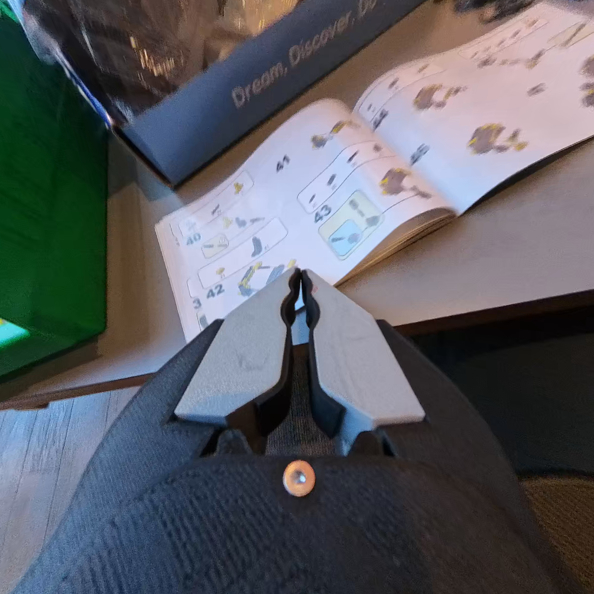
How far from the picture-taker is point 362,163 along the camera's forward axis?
164 mm

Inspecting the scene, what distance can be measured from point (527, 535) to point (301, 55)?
11.64 inches

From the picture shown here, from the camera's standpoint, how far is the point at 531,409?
0.679 feet

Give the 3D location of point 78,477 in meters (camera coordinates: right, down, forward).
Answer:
(-0.713, 0.593, 0.876)

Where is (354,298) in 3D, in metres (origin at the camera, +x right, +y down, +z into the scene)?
(0.035, 0.001, 0.159)

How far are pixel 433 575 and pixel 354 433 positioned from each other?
0.030 metres

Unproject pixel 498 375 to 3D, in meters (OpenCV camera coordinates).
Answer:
(0.171, 0.067, 0.219)

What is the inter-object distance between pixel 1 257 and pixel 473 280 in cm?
25.4

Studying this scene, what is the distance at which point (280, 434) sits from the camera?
31.16 inches

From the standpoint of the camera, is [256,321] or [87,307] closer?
[256,321]

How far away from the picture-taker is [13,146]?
170 millimetres

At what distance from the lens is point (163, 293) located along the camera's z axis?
0.643ft

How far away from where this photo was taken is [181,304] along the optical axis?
18.5cm

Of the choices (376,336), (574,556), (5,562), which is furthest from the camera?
(5,562)

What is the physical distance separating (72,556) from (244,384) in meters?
0.041

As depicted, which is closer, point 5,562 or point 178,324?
point 178,324

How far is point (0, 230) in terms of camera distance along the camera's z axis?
144 mm

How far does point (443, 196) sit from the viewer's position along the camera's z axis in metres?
0.162

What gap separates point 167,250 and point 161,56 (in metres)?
0.135

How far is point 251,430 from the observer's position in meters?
0.070

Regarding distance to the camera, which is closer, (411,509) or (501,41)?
(411,509)

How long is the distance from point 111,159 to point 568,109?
386mm

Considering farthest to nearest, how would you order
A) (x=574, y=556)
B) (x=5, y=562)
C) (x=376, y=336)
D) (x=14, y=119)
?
1. (x=5, y=562)
2. (x=14, y=119)
3. (x=574, y=556)
4. (x=376, y=336)
